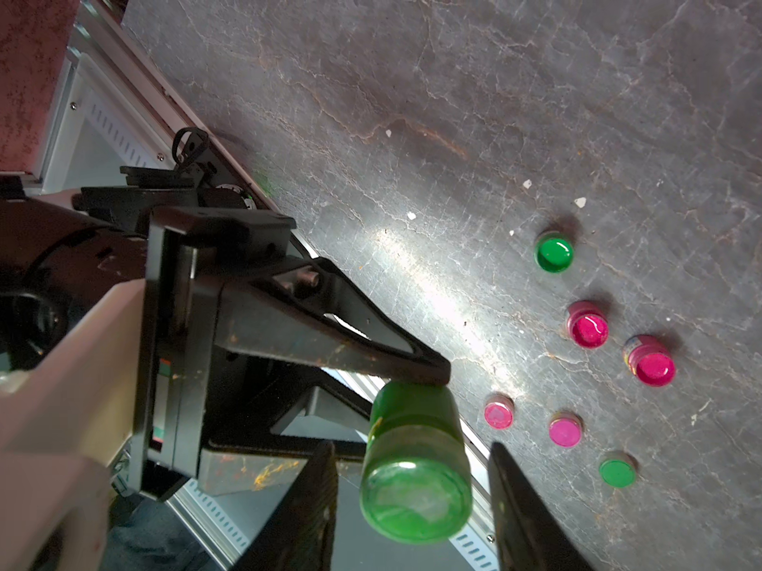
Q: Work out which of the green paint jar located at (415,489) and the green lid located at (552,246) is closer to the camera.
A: The green paint jar.
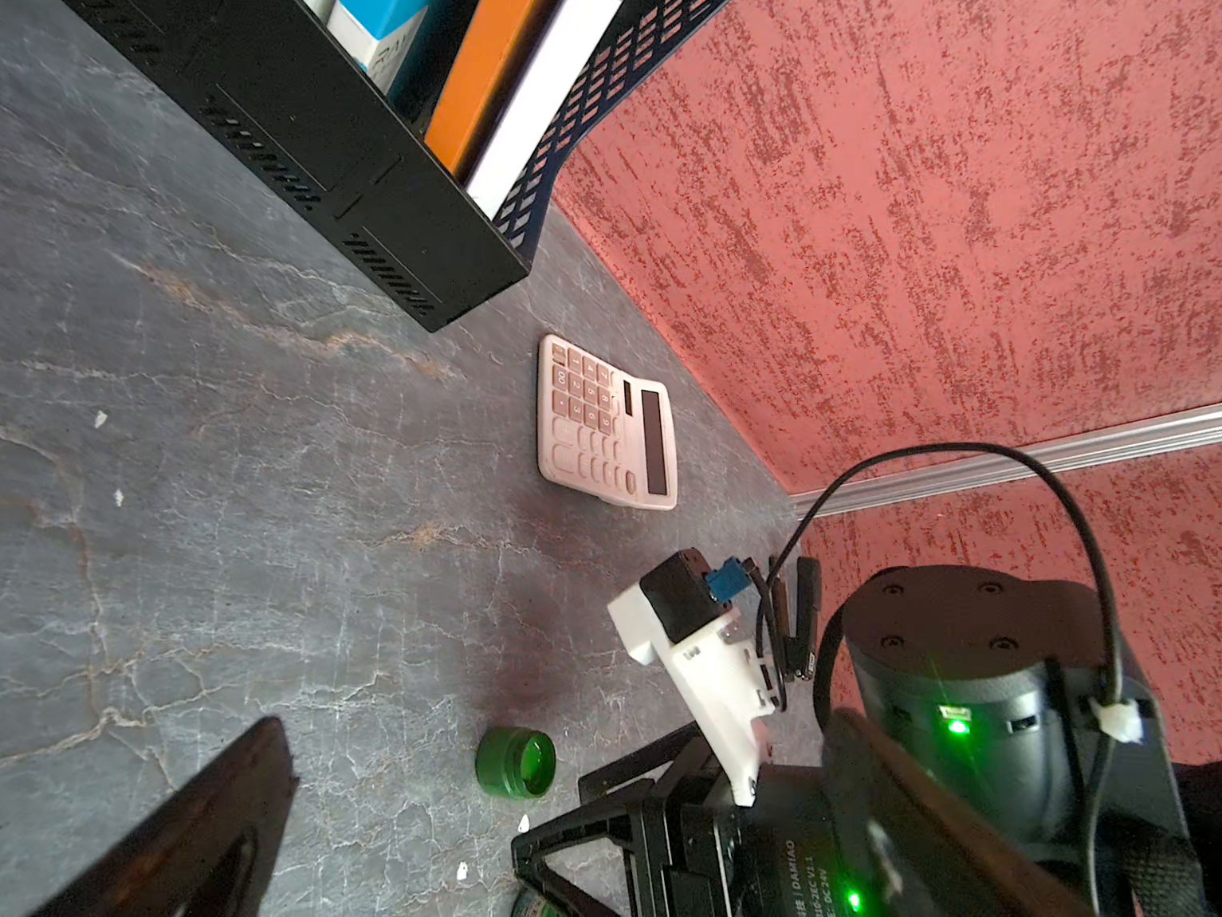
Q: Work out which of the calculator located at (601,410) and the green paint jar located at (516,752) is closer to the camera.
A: The green paint jar.
